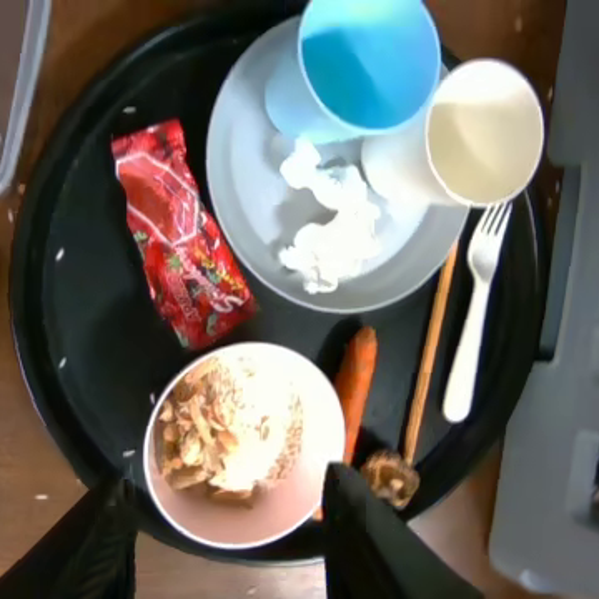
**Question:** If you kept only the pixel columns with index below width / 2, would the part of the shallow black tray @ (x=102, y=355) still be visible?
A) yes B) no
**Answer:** A

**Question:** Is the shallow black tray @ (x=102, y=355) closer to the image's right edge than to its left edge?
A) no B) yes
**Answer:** A

